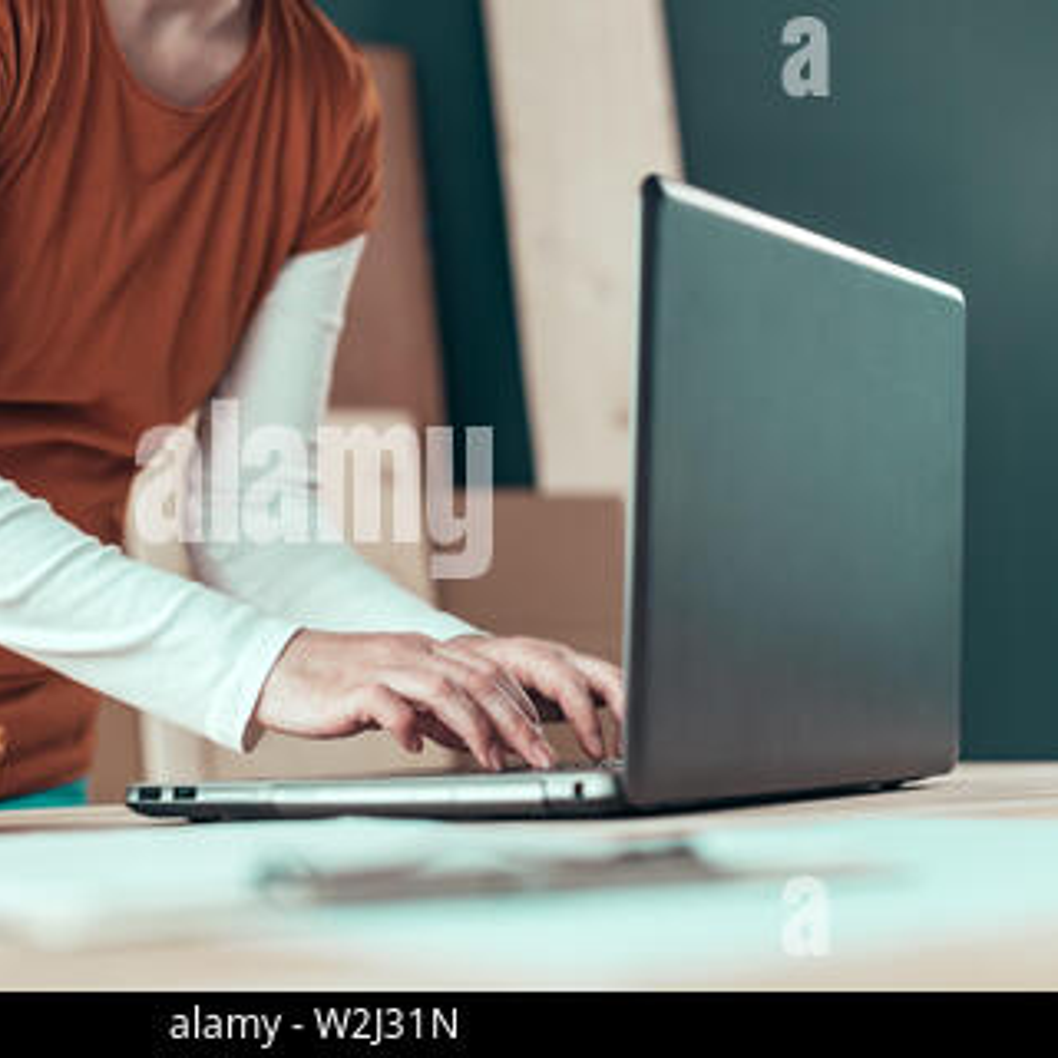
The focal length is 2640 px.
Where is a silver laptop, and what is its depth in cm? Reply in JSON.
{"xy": [752, 543], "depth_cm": 114.9}
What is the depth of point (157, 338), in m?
1.61
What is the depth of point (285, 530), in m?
1.69
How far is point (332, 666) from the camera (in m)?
1.22
